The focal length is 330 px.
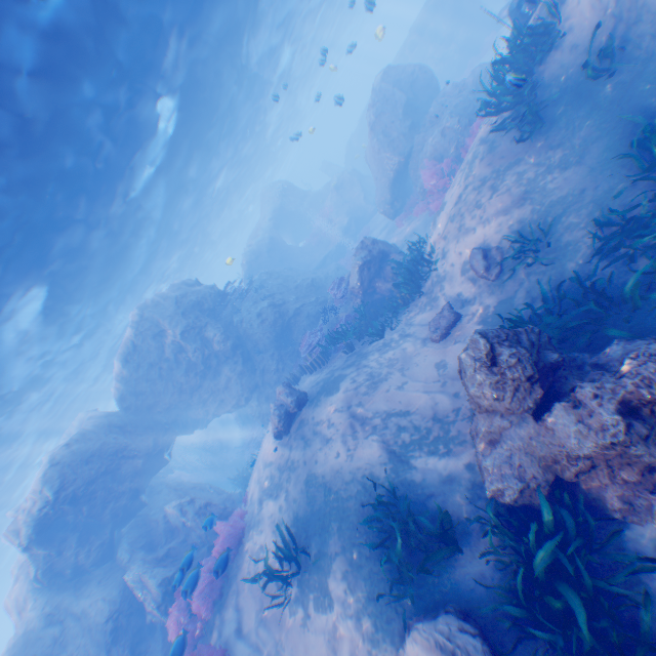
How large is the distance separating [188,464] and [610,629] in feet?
91.2

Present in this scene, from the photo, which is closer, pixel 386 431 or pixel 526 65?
pixel 386 431

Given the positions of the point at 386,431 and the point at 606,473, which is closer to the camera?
the point at 606,473

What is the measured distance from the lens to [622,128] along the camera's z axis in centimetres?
707

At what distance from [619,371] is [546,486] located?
77.8 inches

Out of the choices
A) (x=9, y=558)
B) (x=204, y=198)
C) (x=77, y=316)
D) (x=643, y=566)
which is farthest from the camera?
(x=9, y=558)

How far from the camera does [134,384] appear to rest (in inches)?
623

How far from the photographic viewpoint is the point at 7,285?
37.1 feet

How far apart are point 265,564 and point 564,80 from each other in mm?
13973

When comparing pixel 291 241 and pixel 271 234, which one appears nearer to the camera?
pixel 271 234

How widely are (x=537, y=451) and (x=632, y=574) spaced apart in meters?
1.60

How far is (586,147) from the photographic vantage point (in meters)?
7.65

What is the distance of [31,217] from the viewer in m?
10.5

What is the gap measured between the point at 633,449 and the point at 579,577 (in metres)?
1.76

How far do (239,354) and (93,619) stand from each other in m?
10.9

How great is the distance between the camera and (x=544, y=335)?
560cm

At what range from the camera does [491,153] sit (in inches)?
385

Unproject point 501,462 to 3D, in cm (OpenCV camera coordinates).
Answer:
(276, 214, 521)

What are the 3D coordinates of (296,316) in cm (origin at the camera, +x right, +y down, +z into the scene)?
(-173, -65, 1819)

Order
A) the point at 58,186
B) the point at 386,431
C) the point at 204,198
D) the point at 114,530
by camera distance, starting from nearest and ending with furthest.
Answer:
1. the point at 386,431
2. the point at 58,186
3. the point at 114,530
4. the point at 204,198

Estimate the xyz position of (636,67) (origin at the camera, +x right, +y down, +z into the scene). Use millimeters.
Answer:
(6625, -5611, 7055)

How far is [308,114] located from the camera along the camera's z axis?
172ft

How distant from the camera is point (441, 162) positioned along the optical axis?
51.8 ft
